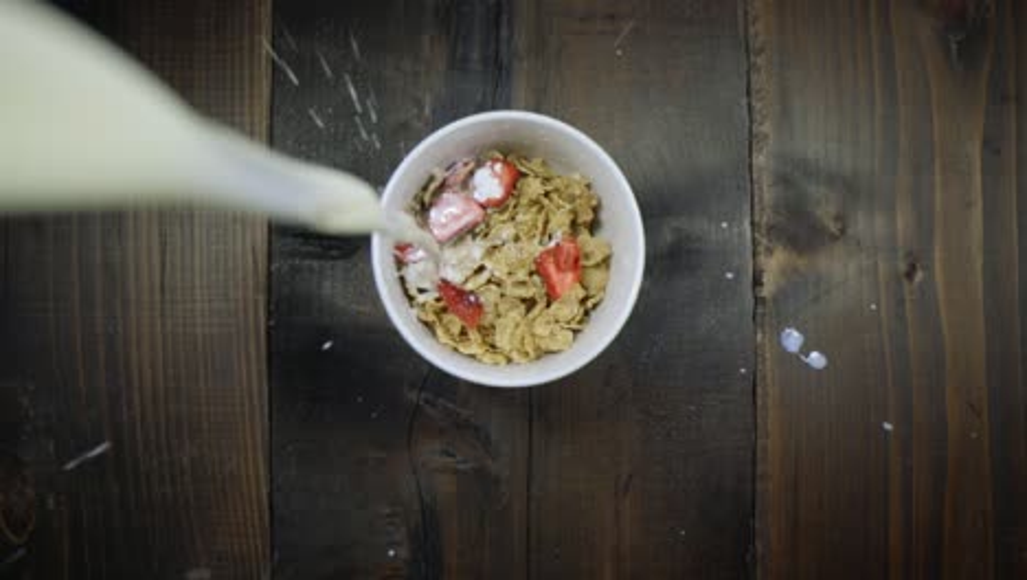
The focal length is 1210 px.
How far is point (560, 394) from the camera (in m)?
0.67
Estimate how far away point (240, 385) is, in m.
0.67
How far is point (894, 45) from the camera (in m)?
0.68
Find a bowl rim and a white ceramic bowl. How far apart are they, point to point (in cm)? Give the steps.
Bowl rim: at (512, 376), depth ≈ 59.4 cm
White ceramic bowl: at (562, 161), depth ≈ 61.7 cm
Gap across the image ≈ 11.1 cm
Depth gap = 61.7 - 59.4 = 2.3 cm
Straight-line distance = √(gap across the image² + depth gap²) = √(11.1² + 2.3²) = 11.3 cm
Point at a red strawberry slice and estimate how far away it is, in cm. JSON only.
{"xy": [560, 266], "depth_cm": 60.8}
